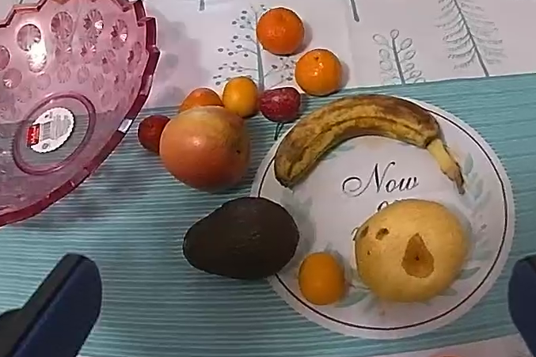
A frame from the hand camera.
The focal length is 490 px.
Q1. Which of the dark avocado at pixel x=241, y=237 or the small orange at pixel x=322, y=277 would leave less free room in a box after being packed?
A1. the dark avocado

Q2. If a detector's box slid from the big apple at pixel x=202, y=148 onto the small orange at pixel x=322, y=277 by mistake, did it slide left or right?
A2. right

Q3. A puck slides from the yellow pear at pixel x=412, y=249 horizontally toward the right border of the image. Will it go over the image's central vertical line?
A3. no

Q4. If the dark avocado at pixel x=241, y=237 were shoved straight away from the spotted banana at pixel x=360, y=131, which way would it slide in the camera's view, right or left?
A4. left

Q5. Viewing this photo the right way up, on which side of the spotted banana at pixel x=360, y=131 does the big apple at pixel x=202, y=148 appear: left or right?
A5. left

